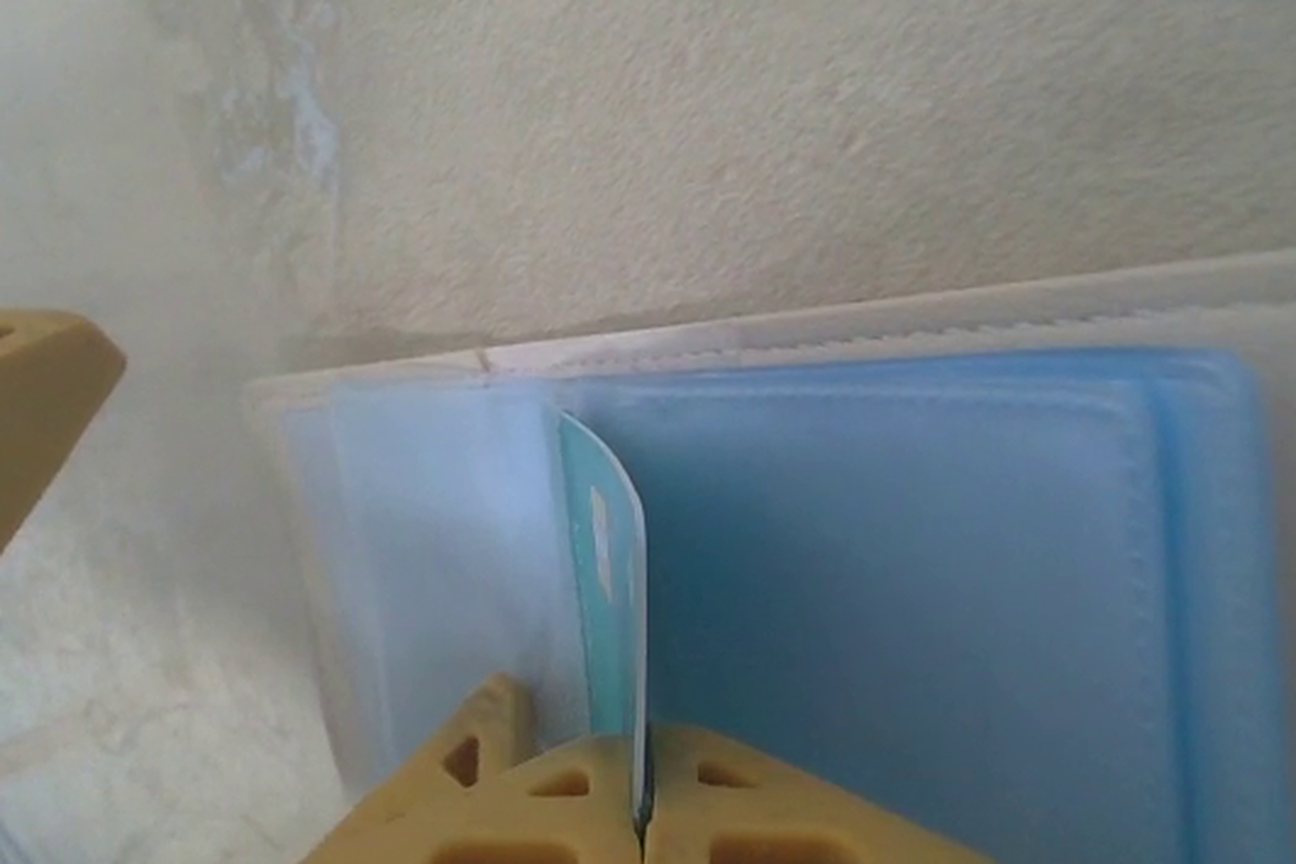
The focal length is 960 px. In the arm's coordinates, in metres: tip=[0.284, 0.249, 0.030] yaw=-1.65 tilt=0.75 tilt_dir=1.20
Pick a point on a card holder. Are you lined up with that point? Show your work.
Card holder: at (918, 633)
Spot straight below the gripper: (767, 698)
Offset right in the picture: about 0.018 m
Offset up in the picture: about 0.014 m
Picture right, in the arm's axes = (cos(yaw), sin(yaw)) = (cos(-1.65), sin(-1.65)) = (-0.079, -0.997)
Picture up, in the arm's axes = (-sin(yaw), cos(yaw)) = (0.997, -0.079)
Move = offset right * picture right + offset up * picture up = 0.018 * (-0.079, -0.997) + 0.014 * (0.997, -0.079) = (0.013, -0.019) m
Goal = tip + move = (0.284, 0.249) + (0.013, -0.019) = (0.297, 0.230) m
Distance to move = sqrt(0.013^2 + (-0.019)^2) = 0.023 m
Lined up (within 0.02 m)? 0.023 >= 0.02, so no
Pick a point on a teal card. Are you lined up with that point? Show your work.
Teal card: at (606, 569)
Spot straight below the gripper: (767, 698)
Offset right in the picture: about -0.023 m
Offset up in the picture: about 0.010 m
Picture right, in the arm's axes = (cos(yaw), sin(yaw)) = (cos(-1.65), sin(-1.65)) = (-0.079, -0.997)
Picture up, in the arm's axes = (-sin(yaw), cos(yaw)) = (0.997, -0.079)
Move = offset right * picture right + offset up * picture up = -0.023 * (-0.079, -0.997) + 0.010 * (0.997, -0.079) = (0.012, 0.022) m
Goal = tip + move = (0.284, 0.249) + (0.012, 0.022) = (0.296, 0.271) m
Distance to move = sqrt(0.012^2 + 0.022^2) = 0.025 m
Lined up (within 0.02 m)? 0.025 >= 0.02, so no
